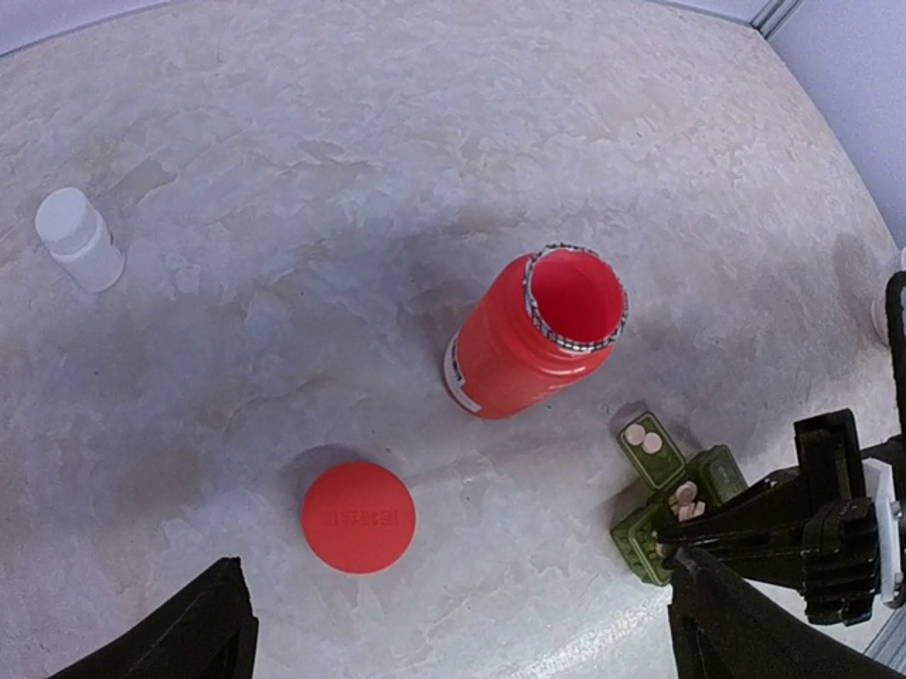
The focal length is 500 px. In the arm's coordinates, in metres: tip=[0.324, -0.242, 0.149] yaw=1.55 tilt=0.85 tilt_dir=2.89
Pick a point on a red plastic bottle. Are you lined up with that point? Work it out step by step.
Red plastic bottle: pixel (545, 326)
Spot straight below the gripper: (387, 552)
Gap right in the picture: about 0.040 m
Gap up in the picture: about 0.076 m
Picture right, in the arm's axes = (cos(yaw), sin(yaw)) = (cos(1.55), sin(1.55)) = (0.021, 1.000)
Picture up, in the arm's axes = (-sin(yaw), cos(yaw)) = (-1.000, 0.021)
Move = gap right * picture right + gap up * picture up = 0.040 * (0.021, 1.000) + 0.076 * (-1.000, 0.021) = (-0.075, 0.042) m
New position = tip + move = (0.324, -0.242) + (-0.075, 0.042) = (0.249, -0.200) m
Distance to move = sqrt((-0.075)^2 + 0.042^2) = 0.086 m
Lined up (within 0.02 m)? 0.086 >= 0.02, so no
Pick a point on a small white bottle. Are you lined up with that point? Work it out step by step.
Small white bottle: pixel (71, 227)
Spot straight below the gripper: (387, 552)
Gap right in the picture: about -0.159 m
Gap up in the picture: about 0.127 m
Picture right, in the arm's axes = (cos(yaw), sin(yaw)) = (cos(1.55), sin(1.55)) = (0.021, 1.000)
Picture up, in the arm's axes = (-sin(yaw), cos(yaw)) = (-1.000, 0.021)
Move = gap right * picture right + gap up * picture up = -0.159 * (0.021, 1.000) + 0.127 * (-1.000, 0.021) = (-0.130, -0.156) m
New position = tip + move = (0.324, -0.242) + (-0.130, -0.156) = (0.194, -0.398) m
Distance to move = sqrt((-0.130)^2 + (-0.156)^2) = 0.203 m
Lined up (within 0.02 m)? 0.203 >= 0.02, so no
